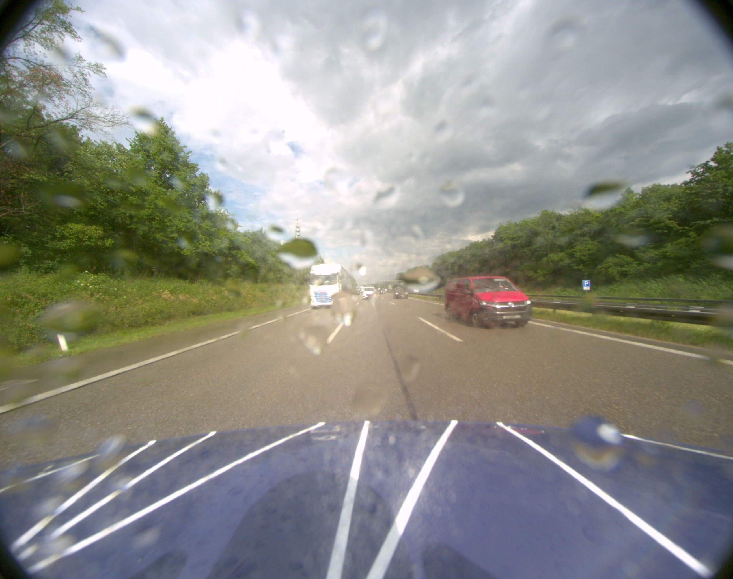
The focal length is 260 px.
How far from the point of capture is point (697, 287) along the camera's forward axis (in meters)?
25.5

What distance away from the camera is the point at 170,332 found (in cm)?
1125

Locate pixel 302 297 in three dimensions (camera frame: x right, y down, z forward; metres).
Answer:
(-11.30, 0.84, 44.55)

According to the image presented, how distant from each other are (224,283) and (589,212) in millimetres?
66057

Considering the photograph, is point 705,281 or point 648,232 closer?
point 705,281

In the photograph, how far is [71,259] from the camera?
45.9 ft

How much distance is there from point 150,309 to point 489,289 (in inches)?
689

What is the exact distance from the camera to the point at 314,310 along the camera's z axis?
21.9 meters

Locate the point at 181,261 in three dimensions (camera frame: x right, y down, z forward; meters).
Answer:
(-16.94, -2.86, 23.41)

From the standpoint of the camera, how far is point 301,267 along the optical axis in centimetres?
6512

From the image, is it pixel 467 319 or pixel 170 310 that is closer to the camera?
pixel 467 319

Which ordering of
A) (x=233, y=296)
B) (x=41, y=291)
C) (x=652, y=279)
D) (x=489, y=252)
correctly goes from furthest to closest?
(x=489, y=252)
(x=652, y=279)
(x=233, y=296)
(x=41, y=291)

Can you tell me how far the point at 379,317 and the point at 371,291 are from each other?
2607cm

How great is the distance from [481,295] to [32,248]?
23.9 metres

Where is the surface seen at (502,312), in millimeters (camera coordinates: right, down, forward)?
(5108, 751, 9774)

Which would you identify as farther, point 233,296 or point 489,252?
point 489,252

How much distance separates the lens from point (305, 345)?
800 centimetres

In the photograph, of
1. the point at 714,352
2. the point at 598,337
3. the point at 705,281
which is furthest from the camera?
the point at 705,281

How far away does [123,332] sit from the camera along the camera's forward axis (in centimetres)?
1167

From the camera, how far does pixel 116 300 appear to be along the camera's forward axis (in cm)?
1312

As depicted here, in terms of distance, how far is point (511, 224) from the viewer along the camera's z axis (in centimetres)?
6106

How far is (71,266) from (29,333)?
27.1 ft

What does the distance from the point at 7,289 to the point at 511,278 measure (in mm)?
70882
